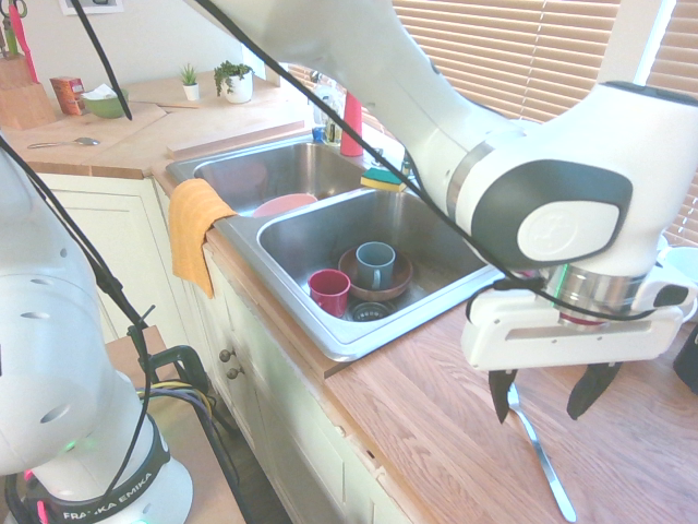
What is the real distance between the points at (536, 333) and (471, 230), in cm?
15.5
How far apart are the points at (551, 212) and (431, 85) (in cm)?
14.4
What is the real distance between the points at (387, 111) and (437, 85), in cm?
4.5
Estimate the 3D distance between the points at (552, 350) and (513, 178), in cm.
20.6
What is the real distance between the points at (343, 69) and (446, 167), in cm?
10.7
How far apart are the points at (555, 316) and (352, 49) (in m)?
0.277
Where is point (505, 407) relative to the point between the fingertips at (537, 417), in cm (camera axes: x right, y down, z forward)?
-4.6, -2.1, -2.9
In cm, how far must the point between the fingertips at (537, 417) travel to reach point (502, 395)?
7.6
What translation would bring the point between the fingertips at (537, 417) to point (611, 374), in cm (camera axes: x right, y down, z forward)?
5.5, -6.0, -4.6
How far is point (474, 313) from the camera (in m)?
0.392
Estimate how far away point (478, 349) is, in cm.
39.6
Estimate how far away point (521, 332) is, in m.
0.392
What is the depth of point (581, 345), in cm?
40.2
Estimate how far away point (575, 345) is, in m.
0.401
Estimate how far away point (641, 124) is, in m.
0.276
